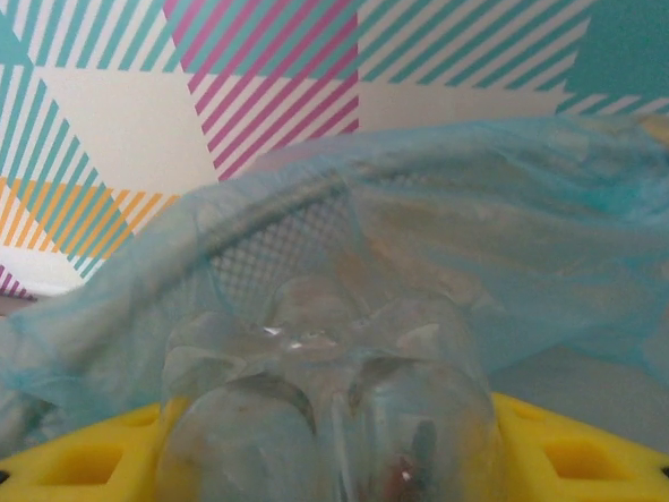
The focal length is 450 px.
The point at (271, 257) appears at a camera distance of 10.8 centimeters.
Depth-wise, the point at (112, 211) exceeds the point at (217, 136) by 7.4 centimeters.
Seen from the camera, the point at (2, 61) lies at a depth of 23.3 centimeters.
